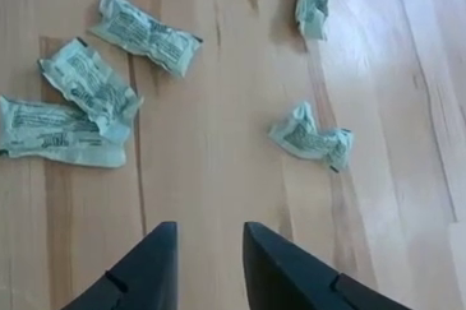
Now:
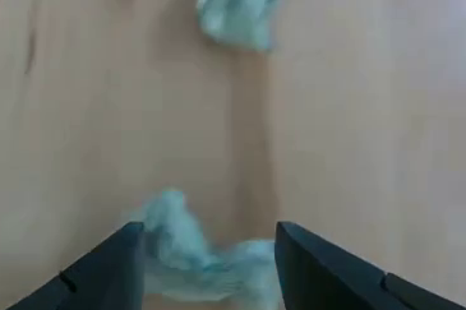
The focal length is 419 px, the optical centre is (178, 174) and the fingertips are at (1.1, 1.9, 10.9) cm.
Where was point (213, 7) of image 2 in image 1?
[300, 18]
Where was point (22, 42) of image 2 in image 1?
[214, 30]
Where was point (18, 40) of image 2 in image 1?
[212, 28]
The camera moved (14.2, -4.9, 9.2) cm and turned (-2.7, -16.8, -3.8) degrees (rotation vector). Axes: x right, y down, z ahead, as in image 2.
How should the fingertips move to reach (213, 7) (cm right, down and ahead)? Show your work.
Match in image 1: (300, 18)
Lens distortion: small
With the camera's turn undone = (300, 18) rotated by (2.7, 16.8, 3.8) degrees = (468, -16)
Disparity in x = 468 - 213 = 255 px
Pixels from centre = 468 - 178 = 290 px
Depth = (focal length * move right - pixels from centre * move ahead) / disparity = (419 * 14.2 - 290 * 9.2) / 255 = (5949.8 - 2668) / 255 = 3281.8 / 255 = 12.9 cm
Right of the camera = (x - centre x) * depth / focal length = (213 - 178) * 12.9 / 419 = 1.1 cm
Down from the camera = (y - centre y) * depth / focal length = (7 - 174) * 12.9 / 419 = -5.1 cm
Offset = (right, down, depth) - fingertips = (1.1, -5.1, 12.9) - (1.1, 1.9, 10.9) = (0.0, -7.0, 2.0) cm
Is that point where the fingertips would close? no
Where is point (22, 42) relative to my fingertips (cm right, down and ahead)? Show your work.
Match in image 1: (214, 30)
Lens distortion: small
With the camera's turn undone = (214, 30) rotated by (2.7, 16.8, 3.8) degrees = (358, 3)
Disparity in x = 358 - 22 = 336 px
Pixels from centre = 358 - 178 = 180 px
Depth = (focal length * move right - pixels from centre * move ahead) / disparity = (419 * 14.2 - 180 * 9.2) / 336 = (5949.8 - 1656) / 336 = 4293.8 / 336 = 12.8 cm
Right of the camera = (x - centre x) * depth / focal length = (22 - 178) * 12.8 / 419 = -4.8 cm
Down from the camera = (y - centre y) * depth / focal length = (42 - 174) * 12.8 / 419 = -4.0 cm
Offset = (right, down, depth) - fingertips = (-4.8, -4.0, 12.8) - (1.1, 1.9, 10.9) = (-5.9, -5.9, 1.9) cm
Is that point where the fingertips would close? no
